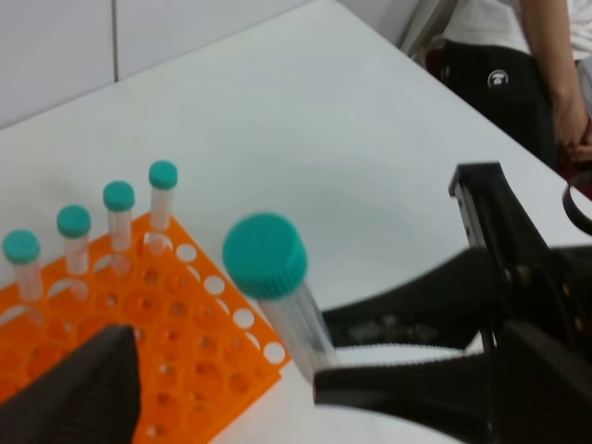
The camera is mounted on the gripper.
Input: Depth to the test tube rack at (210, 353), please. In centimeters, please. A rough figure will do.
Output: 41 cm
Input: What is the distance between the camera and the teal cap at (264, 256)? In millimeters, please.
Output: 128 mm
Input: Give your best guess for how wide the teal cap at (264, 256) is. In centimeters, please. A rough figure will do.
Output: 2 cm
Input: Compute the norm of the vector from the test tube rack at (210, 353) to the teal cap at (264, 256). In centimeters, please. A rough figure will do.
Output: 30 cm
